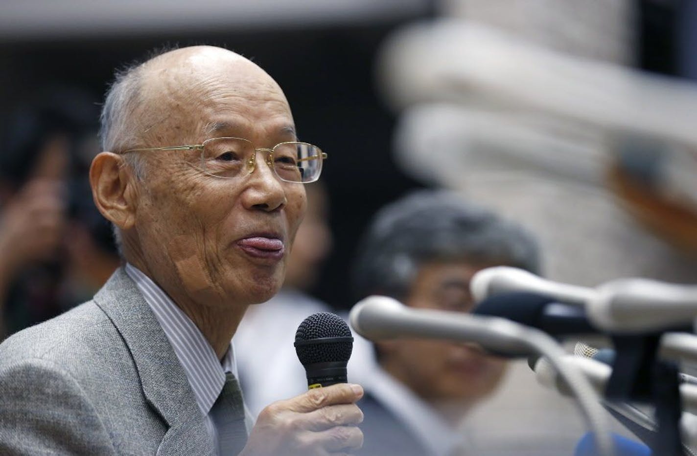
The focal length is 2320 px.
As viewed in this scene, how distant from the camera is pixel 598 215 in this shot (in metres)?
16.0

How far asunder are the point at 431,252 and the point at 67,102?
1.99 meters

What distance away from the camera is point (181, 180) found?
580 centimetres

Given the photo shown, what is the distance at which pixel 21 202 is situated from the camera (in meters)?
9.77

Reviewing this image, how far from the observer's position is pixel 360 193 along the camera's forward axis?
20984 mm

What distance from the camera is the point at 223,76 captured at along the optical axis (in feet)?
19.5

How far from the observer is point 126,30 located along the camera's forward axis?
64.4ft

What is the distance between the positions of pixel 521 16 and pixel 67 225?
6.63 meters

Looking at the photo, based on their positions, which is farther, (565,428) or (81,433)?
(565,428)

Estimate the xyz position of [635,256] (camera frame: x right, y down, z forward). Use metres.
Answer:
(2.02, 0.20, 16.36)

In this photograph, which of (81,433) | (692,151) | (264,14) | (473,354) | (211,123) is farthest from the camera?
(264,14)

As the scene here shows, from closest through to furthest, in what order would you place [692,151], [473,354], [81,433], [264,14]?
[81,433]
[473,354]
[692,151]
[264,14]

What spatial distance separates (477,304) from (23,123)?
580 cm

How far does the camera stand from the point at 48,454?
478 centimetres

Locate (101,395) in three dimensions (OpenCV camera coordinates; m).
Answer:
(-0.54, 0.37, 5.09)

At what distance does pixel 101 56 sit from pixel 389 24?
10.5 ft

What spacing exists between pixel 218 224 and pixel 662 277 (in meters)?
11.1

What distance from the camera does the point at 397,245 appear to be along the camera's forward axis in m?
9.65

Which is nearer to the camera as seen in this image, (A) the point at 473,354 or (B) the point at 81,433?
(B) the point at 81,433

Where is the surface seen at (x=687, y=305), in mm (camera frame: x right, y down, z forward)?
(536, 123, 3674)

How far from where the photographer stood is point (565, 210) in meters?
15.8

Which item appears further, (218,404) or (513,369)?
(513,369)

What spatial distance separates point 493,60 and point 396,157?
7.15 metres
